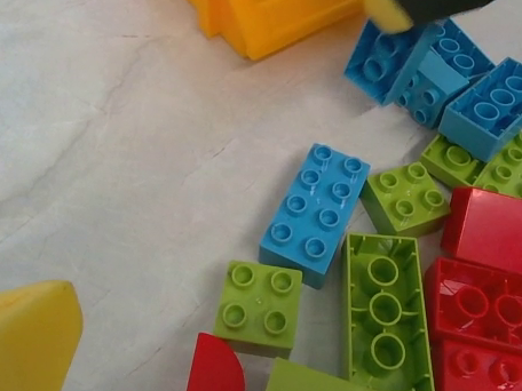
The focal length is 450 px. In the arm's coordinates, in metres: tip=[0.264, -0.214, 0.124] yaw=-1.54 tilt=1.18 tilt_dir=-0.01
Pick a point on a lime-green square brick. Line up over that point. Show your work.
Lime-green square brick: pixel (404, 202)
Spot straight below the gripper: (281, 389)
Offset right in the image ≈ 0.057 m
Offset up in the image ≈ 0.081 m
Image right, in the arm's axes = (cos(yaw), sin(yaw)) = (cos(-1.54), sin(-1.54)) = (0.031, -1.000)
Image up, in the arm's axes = (-sin(yaw), cos(yaw)) = (1.000, 0.031)
Move = offset right × image right + offset up × image up = 0.057 × (0.031, -1.000) + 0.081 × (1.000, 0.031) = (0.083, -0.054) m
Goal = tip + move = (0.264, -0.214) + (0.083, -0.054) = (0.347, -0.268) m
Distance to move = √(0.083² + (-0.054)²) = 0.099 m
Lined up to begin with (within 0.02 m)? 0.099 ≥ 0.02, so no
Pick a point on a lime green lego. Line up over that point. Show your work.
Lime green lego: pixel (259, 300)
Spot straight below the gripper: (281, 389)
Offset right in the image ≈ -0.009 m
Offset up in the image ≈ 0.034 m
Image right, in the arm's axes = (cos(yaw), sin(yaw)) = (cos(-1.54), sin(-1.54)) = (0.031, -1.000)
Image up, in the arm's axes = (-sin(yaw), cos(yaw)) = (1.000, 0.031)
Move = offset right × image right + offset up × image up = -0.009 × (0.031, -1.000) + 0.034 × (1.000, 0.031) = (0.034, 0.010) m
Goal = tip + move = (0.264, -0.214) + (0.034, 0.010) = (0.298, -0.204) m
Distance to move = √(0.034² + 0.010²) = 0.035 m
Lined up to begin with (within 0.02 m)? 0.035 ≥ 0.02, so no
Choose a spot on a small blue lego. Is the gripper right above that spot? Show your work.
Small blue lego: pixel (302, 236)
Spot straight below the gripper: (281, 389)
Offset right in the image ≈ 0.009 m
Offset up in the image ≈ 0.064 m
Image right, in the arm's axes = (cos(yaw), sin(yaw)) = (cos(-1.54), sin(-1.54)) = (0.031, -1.000)
Image up, in the arm's axes = (-sin(yaw), cos(yaw)) = (1.000, 0.031)
Move = offset right × image right + offset up × image up = 0.009 × (0.031, -1.000) + 0.064 × (1.000, 0.031) = (0.064, -0.007) m
Goal = tip + move = (0.264, -0.214) + (0.064, -0.007) = (0.328, -0.221) m
Distance to move = √(0.064² + (-0.007)²) = 0.064 m
Lined up (within 0.02 m)? 0.064 ≥ 0.02, so no
